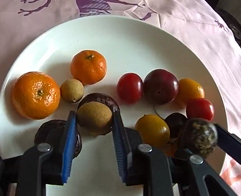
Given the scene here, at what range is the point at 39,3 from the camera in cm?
22.2

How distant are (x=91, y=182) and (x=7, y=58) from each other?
170 millimetres

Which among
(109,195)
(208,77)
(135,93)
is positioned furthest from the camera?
(208,77)

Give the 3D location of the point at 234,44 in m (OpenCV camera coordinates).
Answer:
(0.274, -0.109, 0.324)

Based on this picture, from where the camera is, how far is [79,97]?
6.27 inches

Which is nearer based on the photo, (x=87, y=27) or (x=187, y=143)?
(x=187, y=143)

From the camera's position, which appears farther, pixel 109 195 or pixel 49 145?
pixel 109 195

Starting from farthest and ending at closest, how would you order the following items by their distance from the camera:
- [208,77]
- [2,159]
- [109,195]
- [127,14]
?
[127,14]
[208,77]
[109,195]
[2,159]

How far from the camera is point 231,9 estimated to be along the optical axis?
3.697 feet

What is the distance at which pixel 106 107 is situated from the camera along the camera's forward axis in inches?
5.02

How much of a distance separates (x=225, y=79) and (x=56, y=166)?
0.302m

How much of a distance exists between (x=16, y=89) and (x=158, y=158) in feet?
0.393

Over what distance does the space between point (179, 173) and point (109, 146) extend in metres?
0.099

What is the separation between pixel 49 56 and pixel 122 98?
9.2cm

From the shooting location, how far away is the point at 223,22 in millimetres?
356

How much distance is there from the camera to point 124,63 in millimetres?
211

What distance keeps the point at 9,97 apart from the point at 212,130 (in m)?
0.181

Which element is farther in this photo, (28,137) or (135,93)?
(135,93)

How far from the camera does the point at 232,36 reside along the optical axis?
1.131ft

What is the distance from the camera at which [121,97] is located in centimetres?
17.9

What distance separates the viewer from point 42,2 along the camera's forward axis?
0.225 meters

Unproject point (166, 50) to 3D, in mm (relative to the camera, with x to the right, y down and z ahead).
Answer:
(66, -63, 225)

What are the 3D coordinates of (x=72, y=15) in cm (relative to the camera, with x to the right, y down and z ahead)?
(-7.0, -12.3, 22.6)
